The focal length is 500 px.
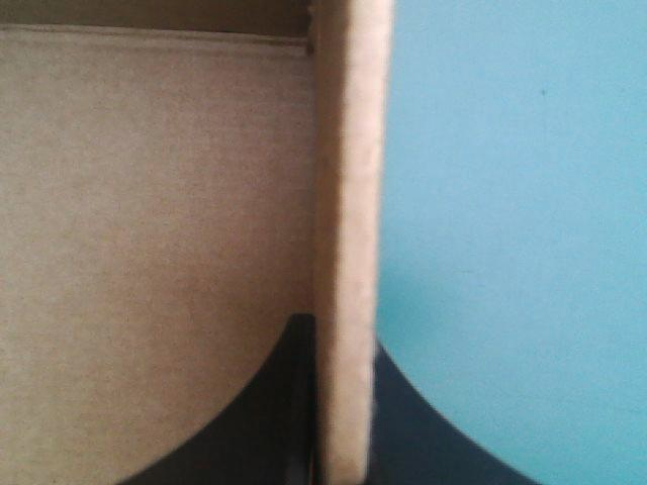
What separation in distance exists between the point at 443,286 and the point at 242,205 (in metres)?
0.08

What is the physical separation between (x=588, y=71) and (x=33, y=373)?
8.33 inches

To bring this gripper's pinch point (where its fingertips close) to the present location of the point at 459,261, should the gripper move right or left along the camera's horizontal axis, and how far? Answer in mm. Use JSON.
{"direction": "right", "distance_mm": 48}

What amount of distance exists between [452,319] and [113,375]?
116 millimetres

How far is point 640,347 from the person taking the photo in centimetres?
18.3

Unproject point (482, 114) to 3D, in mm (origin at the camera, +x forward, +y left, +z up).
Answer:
(176, -56, 37)

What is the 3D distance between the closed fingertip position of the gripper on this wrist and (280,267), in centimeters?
4.1

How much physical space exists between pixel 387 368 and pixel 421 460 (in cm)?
2.8

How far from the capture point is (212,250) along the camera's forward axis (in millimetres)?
155

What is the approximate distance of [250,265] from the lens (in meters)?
0.16

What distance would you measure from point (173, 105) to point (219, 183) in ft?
0.09

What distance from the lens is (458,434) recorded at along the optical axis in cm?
7.2

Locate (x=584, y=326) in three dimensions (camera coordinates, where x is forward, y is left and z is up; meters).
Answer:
(0.182, -0.095, -0.039)

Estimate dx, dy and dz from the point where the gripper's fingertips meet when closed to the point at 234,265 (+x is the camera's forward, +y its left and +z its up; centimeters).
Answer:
(3.4, 2.9, 1.8)

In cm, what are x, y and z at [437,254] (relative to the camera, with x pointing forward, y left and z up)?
(17.9, -4.1, -1.3)

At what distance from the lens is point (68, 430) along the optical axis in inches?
6.43

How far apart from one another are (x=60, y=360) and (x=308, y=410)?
0.11 m

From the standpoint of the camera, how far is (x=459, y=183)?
0.18 metres

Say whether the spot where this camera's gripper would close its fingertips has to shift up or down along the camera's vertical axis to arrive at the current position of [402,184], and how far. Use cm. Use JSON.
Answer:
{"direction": "up", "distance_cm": 4.4}

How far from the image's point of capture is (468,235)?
0.586 feet

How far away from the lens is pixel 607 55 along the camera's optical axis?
0.18 m

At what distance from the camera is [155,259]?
0.510 ft
